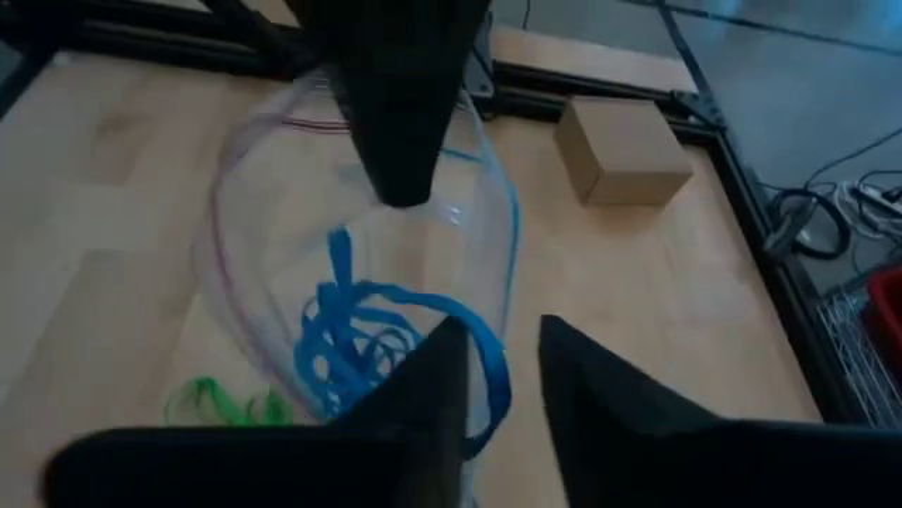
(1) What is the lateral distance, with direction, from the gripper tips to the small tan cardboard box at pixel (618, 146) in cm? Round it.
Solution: Right: 15 cm.
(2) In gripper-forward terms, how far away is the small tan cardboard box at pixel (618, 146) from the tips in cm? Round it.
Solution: ~37 cm.
